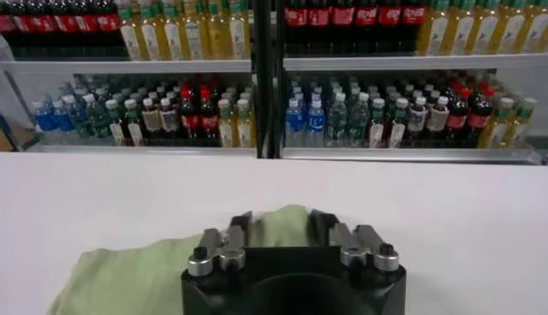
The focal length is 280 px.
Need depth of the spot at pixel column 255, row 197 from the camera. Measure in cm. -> 26.2
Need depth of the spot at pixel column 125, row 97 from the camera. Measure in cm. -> 111.8
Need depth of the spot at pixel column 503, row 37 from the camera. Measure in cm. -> 86.3
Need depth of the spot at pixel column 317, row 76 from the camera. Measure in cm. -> 115.8
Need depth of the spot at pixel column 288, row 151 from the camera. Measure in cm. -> 104.5
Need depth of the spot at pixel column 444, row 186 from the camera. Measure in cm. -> 27.0
